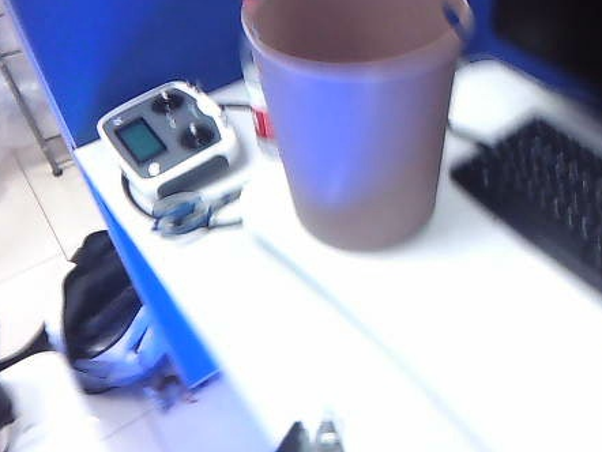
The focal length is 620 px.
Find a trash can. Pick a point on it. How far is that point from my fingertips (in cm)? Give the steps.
Where the fingertips would meet: pixel (310, 431), depth ≈ 9.6 cm
Trash can: pixel (356, 48), depth ≈ 68.3 cm
Forward = object depth − fingertip depth = 68.3 − 9.6 = 58.7 cm
Right of the fingertips ≈ -0.5 cm
Down from the fingertips ≈ -19.4 cm
Total distance = √(forward² + right² + down²) = √(58.7² + (-0.5)² + (-19.4)²) = 61.8 cm
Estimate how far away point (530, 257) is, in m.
0.67
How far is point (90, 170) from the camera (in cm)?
87.6
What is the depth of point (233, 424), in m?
1.47
